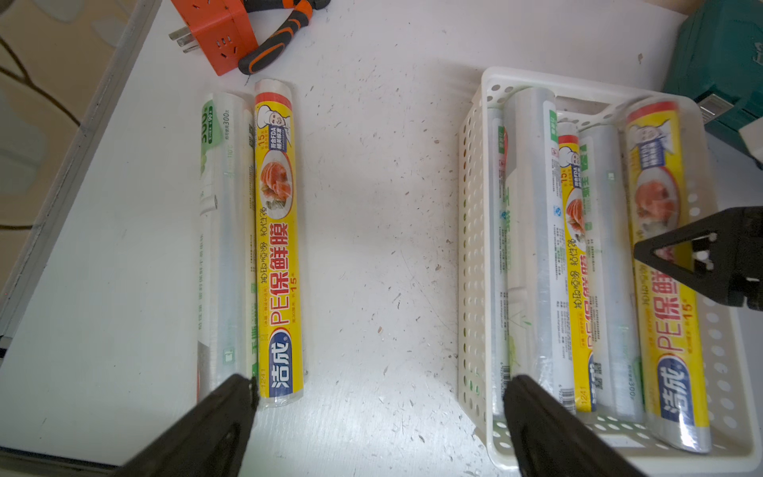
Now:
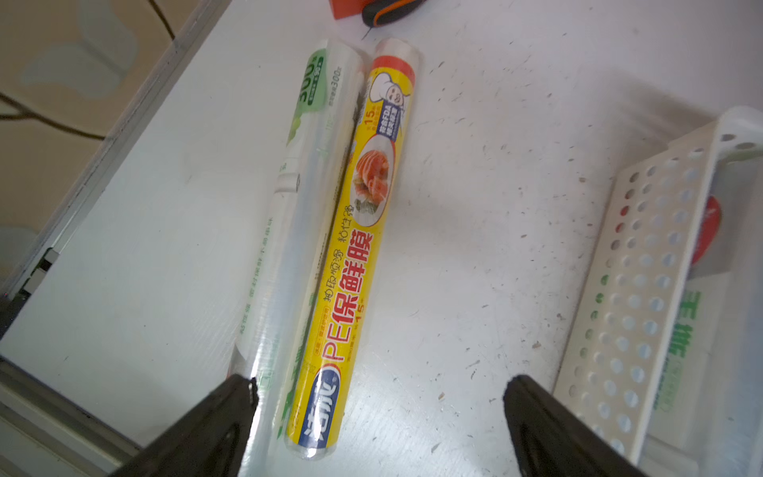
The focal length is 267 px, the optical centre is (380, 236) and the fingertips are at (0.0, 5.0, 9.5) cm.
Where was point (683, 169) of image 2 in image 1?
[478, 114]
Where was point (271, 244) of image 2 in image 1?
[207, 253]
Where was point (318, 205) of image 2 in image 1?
[237, 214]
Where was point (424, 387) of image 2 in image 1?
[365, 328]
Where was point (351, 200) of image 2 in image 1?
[263, 204]
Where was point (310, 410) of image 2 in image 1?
[272, 367]
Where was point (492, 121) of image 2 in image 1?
[361, 118]
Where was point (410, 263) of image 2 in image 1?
[328, 239]
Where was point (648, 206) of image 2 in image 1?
[472, 144]
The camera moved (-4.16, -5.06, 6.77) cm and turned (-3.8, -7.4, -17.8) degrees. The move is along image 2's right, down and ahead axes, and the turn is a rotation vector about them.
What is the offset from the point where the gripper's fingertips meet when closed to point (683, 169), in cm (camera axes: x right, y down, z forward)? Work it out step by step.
In image 1: (478, 114)
Lens distortion: small
Without the rotation = (478, 114) rotated by (3.8, 7.4, 17.8) degrees = (562, 128)
Shift in x = 562 − 683 = -121 px
Pixels from centre = 562 − 380 = 182 px
Depth = (focal length × move right − pixels from centre × move ahead) ÷ shift = (267 × (-4.16) − 182 × 6.77) ÷ (-121) = (-1110.72 − 1232.14) ÷ (-121) = -2342.86 ÷ (-121) = 19.4 cm
Right of the camera ≈ 22.1 cm
Down from the camera ≈ -4.6 cm
From the fingertips = (right, down, depth) − fingertips = (22.1, -4.6, 19.4) − (0.0, 5.0, 9.5) = (22.1, -9.6, 9.9) cm
Is that point where the fingertips would close? no
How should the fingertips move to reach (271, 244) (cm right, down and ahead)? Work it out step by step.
In image 1: (207, 253)
Lens distortion: small
Without the rotation = (207, 253) rotated by (3.8, 7.4, 17.8) degrees = (257, 190)
Shift in y = 190 − 244 = -54 px
Pixels from centre = 190 − 236 = -46 px
Depth = (focal length × move down − pixels from centre × move ahead) ÷ shift = (267 × (-5.06) − (-46) × 6.77) ÷ (-54) = (-1351.02 − (-311.42)) ÷ (-54) = -1039.6 ÷ (-54) = 19.3 cm
Right of the camera = (x − centre x) × depth ÷ focal length = (271 − 380) × 19.3 ÷ 267 = -7.9 cm
Down from the camera = (y − centre y) × depth ÷ focal length = (244 − 236) × 19.3 ÷ 267 = 0.6 cm
From the fingertips = (right, down, depth) − fingertips = (-7.9, 0.6, 19.3) − (0.0, 5.0, 9.5) = (-7.9, -4.4, 9.8) cm
Is that point where the fingertips would close? no
